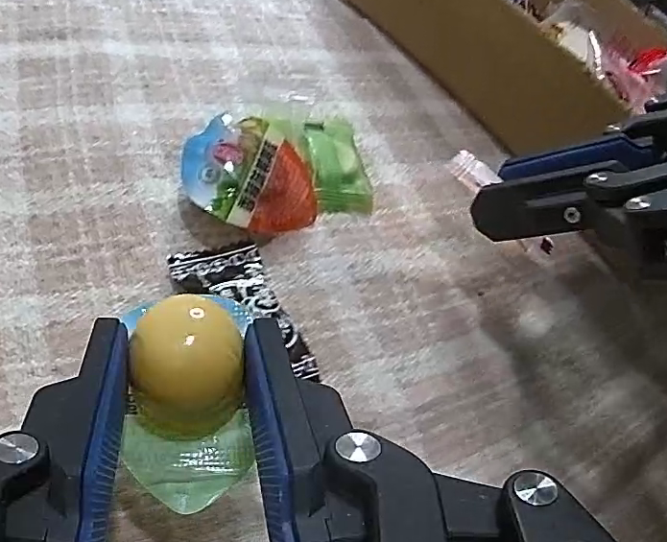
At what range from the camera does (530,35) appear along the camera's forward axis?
22.6 cm

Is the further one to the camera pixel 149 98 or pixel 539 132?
pixel 539 132

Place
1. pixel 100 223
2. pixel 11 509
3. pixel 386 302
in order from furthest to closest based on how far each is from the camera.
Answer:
pixel 386 302 > pixel 100 223 > pixel 11 509

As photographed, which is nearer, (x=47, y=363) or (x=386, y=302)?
(x=47, y=363)

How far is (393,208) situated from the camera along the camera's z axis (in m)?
0.22

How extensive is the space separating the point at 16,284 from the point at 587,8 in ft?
1.10

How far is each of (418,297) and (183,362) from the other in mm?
103

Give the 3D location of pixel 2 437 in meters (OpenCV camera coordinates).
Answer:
(-0.046, 0.026, 0.073)

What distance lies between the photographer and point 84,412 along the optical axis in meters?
0.09

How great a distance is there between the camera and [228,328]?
118mm

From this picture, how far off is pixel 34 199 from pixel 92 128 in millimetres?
37

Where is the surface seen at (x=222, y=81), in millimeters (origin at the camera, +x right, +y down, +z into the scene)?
(-43, -75, 223)

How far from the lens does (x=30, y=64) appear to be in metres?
0.19

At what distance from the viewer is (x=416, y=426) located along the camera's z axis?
168 mm

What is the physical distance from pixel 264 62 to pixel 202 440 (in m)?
0.17

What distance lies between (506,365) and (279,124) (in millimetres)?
112

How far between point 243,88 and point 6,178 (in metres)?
0.10

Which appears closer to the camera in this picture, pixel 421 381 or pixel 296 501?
pixel 296 501

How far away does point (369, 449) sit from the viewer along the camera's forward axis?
0.280 feet

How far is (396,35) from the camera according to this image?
0.29m

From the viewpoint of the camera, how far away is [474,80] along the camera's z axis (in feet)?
0.86

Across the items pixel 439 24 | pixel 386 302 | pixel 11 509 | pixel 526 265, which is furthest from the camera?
pixel 439 24

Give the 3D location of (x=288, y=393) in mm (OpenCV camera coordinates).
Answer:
(-7, 21, 98)
